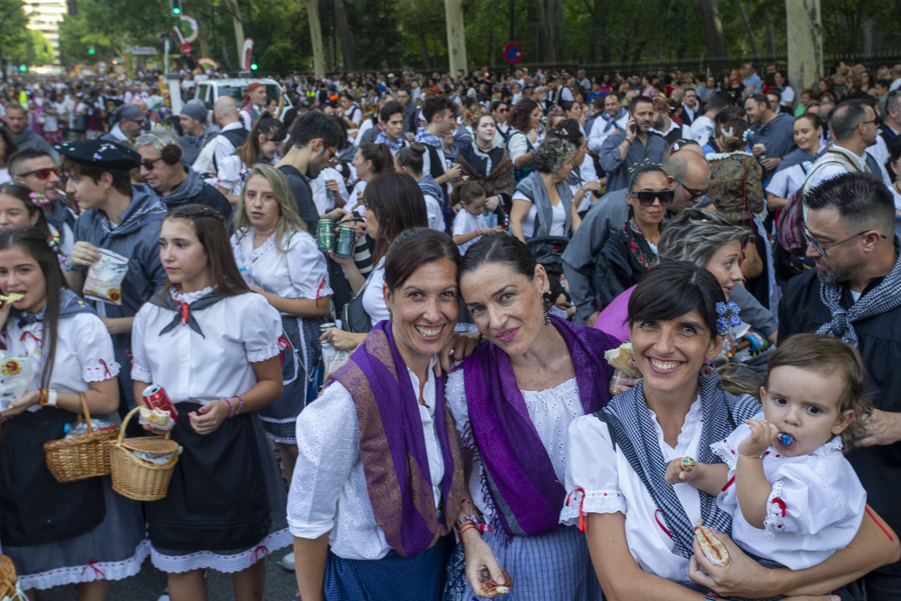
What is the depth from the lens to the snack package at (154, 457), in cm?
308.8
